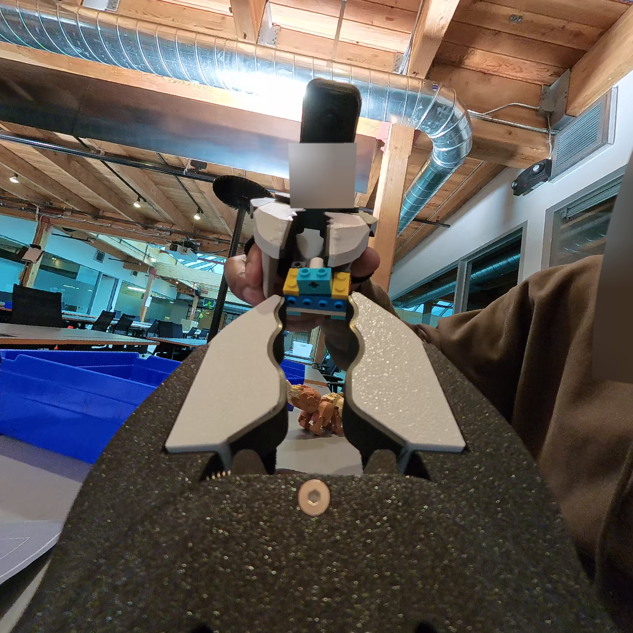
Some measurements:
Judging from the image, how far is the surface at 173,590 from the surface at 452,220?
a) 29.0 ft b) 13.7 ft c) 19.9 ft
b

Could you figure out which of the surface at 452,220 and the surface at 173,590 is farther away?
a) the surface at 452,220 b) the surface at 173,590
a

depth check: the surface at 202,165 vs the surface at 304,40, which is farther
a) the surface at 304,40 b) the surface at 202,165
b

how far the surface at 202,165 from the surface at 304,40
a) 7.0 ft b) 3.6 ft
a

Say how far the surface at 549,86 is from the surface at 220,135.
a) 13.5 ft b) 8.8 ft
b

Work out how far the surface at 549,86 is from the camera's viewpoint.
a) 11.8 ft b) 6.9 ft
b

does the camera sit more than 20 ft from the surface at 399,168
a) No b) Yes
a

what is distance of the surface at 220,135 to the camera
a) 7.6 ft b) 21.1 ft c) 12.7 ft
a

